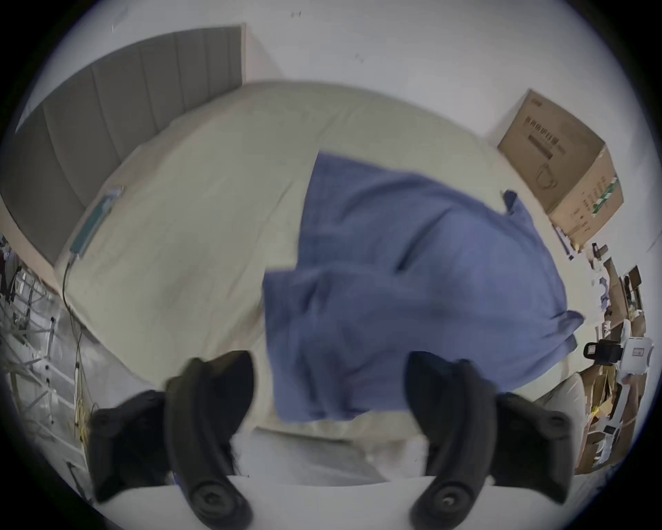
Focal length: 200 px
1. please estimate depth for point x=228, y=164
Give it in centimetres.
about 27.2 cm
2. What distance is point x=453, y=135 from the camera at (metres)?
about 0.545 m
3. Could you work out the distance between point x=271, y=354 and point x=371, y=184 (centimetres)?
about 24.7 cm
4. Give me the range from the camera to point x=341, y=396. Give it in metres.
about 0.143 m
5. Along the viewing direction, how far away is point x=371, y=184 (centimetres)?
about 26.3 cm
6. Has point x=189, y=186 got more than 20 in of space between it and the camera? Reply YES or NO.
NO
